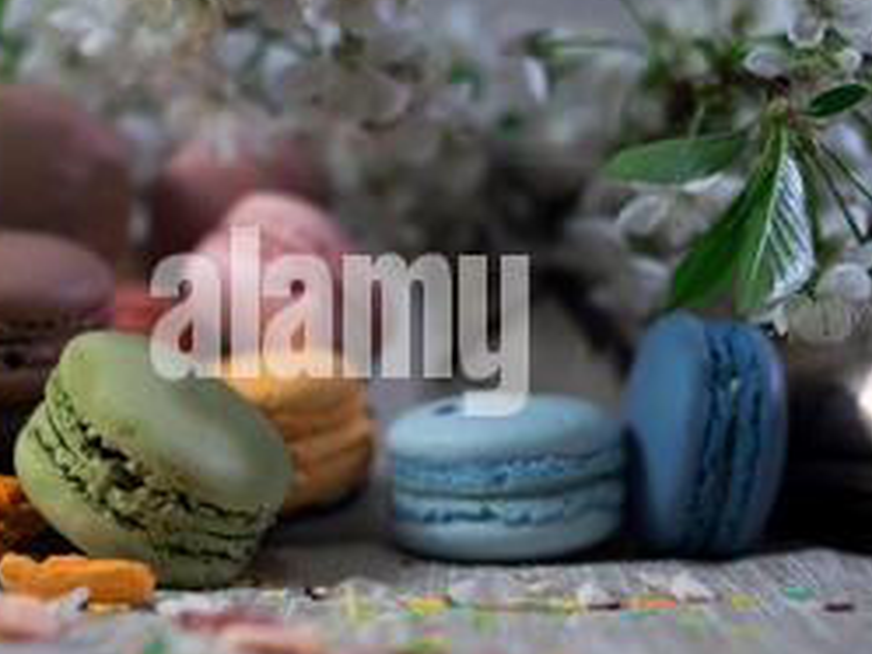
The macaron at [152, 463] and the pink macaron at [257, 253] are 8.3 cm apart.
From the camera's viewpoint, the farther of the macaron at [152, 463] and the pink macaron at [257, 253] is the pink macaron.
As for pixel [369, 292] and pixel [758, 421], the farther away is pixel [369, 292].
